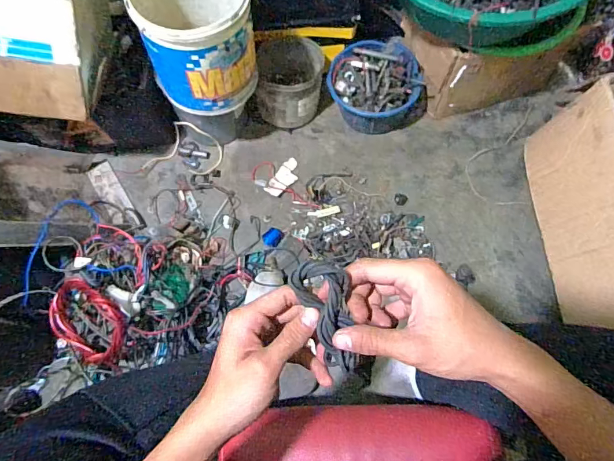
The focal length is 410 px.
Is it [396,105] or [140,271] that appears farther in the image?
[396,105]

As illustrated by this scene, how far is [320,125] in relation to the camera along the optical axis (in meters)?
0.913

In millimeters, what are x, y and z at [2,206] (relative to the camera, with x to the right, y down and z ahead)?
(-530, -42, 713)

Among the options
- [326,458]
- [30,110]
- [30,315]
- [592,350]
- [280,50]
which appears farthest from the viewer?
[280,50]

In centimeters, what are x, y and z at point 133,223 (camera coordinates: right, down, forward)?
(-36.2, -1.5, 85.6)

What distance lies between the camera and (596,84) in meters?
0.695

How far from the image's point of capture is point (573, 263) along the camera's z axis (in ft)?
2.196

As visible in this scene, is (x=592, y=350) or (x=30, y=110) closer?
(x=592, y=350)

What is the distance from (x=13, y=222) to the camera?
71.0 cm

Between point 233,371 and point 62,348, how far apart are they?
639mm

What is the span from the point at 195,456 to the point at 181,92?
577 millimetres

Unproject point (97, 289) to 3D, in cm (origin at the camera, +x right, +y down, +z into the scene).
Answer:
(-35.4, 10.0, 69.3)

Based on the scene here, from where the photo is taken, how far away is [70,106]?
0.658 meters

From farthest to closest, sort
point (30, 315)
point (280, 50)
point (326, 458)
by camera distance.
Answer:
point (280, 50) → point (30, 315) → point (326, 458)

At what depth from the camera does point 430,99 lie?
2.818 feet

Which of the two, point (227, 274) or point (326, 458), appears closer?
point (326, 458)

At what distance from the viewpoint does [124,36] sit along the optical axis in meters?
0.774

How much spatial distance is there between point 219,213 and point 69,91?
1.117 feet

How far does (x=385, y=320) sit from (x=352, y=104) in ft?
2.042

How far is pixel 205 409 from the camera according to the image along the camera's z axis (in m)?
0.302

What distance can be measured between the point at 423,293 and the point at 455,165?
0.653 meters

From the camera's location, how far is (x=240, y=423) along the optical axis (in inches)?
11.81

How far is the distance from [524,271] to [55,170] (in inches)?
37.44
